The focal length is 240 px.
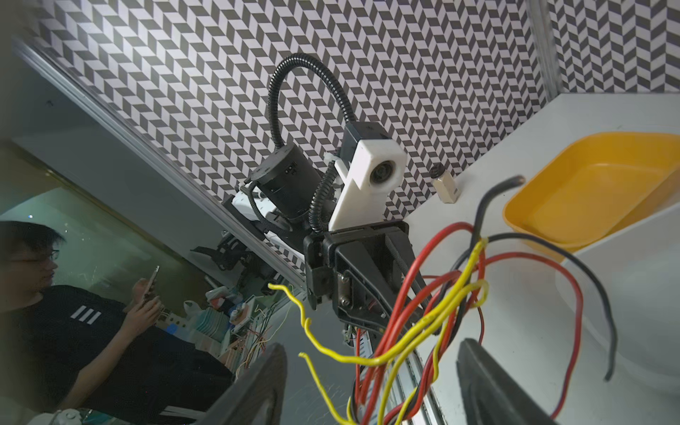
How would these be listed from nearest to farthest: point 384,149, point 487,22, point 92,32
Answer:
point 384,149, point 92,32, point 487,22

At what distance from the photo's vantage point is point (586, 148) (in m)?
0.485

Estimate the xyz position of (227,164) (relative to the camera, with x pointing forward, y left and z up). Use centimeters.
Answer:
(65.7, 36.5, 14.1)

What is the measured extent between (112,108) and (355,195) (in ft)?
2.383

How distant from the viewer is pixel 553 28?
65.2 cm

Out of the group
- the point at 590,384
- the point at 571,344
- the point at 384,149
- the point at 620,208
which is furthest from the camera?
the point at 620,208

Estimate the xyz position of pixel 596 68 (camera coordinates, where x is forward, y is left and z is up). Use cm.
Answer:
(61.4, -61.4, 36.8)

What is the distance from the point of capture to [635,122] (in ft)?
1.708

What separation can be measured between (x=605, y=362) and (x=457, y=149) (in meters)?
0.618

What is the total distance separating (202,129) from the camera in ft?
2.000

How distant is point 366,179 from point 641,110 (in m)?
0.761

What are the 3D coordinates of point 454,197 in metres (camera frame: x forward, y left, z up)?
(0.691, -0.278, 0.060)

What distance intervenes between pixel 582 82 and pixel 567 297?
25.57 inches

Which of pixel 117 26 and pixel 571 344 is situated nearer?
pixel 571 344

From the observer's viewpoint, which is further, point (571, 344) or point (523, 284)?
point (523, 284)

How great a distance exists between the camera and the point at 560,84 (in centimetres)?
72.6

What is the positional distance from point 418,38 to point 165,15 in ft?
1.932

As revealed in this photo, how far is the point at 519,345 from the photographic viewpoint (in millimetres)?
372

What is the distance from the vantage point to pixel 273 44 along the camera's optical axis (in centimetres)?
57.2

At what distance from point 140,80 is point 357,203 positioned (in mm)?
683

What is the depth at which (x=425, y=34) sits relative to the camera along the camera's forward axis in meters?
0.631

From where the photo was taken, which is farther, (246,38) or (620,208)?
(246,38)

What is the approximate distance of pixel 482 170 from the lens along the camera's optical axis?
0.712m
